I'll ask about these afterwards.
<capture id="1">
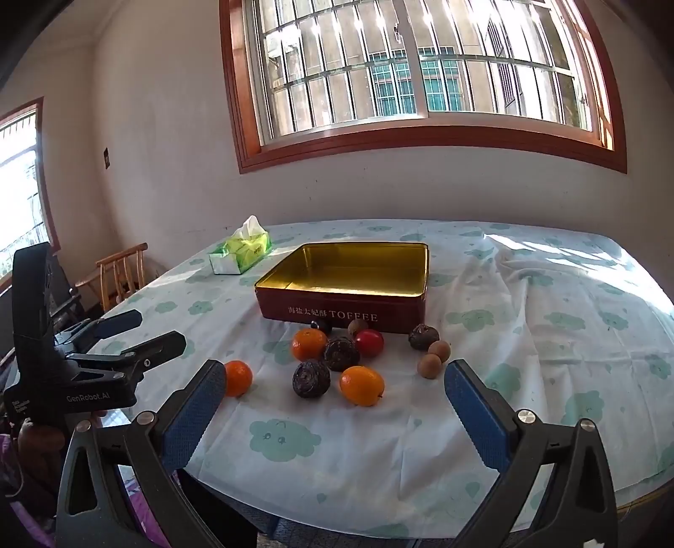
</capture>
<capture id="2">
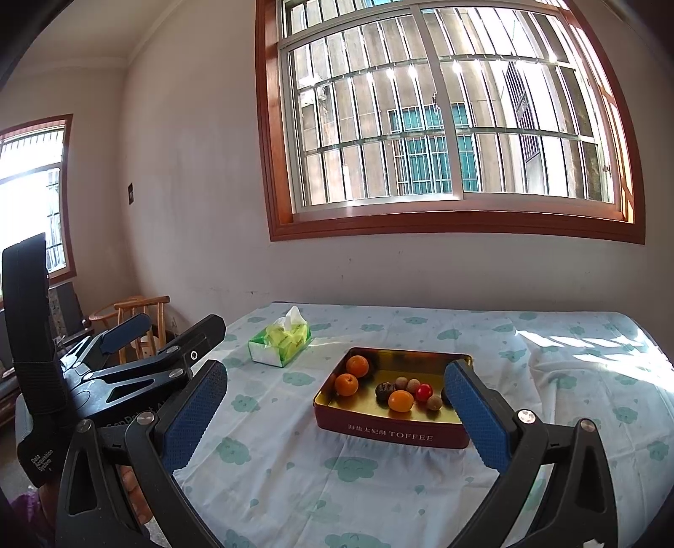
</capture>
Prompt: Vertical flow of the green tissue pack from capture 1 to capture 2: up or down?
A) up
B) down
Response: B

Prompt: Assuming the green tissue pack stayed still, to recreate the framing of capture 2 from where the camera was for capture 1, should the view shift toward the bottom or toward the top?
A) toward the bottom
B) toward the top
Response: B

